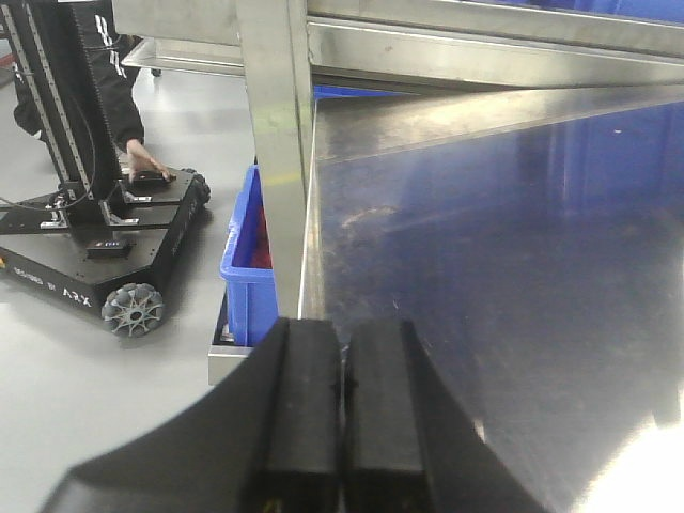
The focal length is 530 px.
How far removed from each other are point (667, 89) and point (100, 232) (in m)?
1.463

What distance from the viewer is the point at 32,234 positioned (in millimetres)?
1589

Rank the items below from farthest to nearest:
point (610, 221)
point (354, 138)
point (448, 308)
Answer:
point (354, 138), point (610, 221), point (448, 308)

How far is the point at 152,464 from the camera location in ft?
0.203

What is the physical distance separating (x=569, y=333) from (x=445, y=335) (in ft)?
0.211

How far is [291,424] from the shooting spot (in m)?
0.078

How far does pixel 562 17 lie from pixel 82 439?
120.4 centimetres

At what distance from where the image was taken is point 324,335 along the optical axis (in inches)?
4.00

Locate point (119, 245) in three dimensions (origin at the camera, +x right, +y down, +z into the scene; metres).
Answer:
(-0.596, 0.033, 1.505)

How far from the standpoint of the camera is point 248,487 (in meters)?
0.061

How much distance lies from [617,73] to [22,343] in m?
1.484

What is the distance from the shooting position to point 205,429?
0.072 metres

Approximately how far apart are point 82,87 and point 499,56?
3.809 feet

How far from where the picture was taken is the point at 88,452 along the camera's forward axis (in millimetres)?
1136

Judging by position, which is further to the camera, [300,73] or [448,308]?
[300,73]

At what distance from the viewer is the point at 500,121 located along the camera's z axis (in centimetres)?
51.0

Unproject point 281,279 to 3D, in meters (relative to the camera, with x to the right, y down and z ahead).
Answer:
(-0.061, 0.058, 0.666)

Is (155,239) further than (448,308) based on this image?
Yes

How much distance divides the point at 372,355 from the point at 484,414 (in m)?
0.170

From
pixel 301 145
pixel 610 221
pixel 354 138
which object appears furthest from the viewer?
pixel 301 145

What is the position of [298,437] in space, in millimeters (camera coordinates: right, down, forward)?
(-4, 29, 76)

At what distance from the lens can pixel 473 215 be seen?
37.6cm

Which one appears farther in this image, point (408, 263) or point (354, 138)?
point (354, 138)
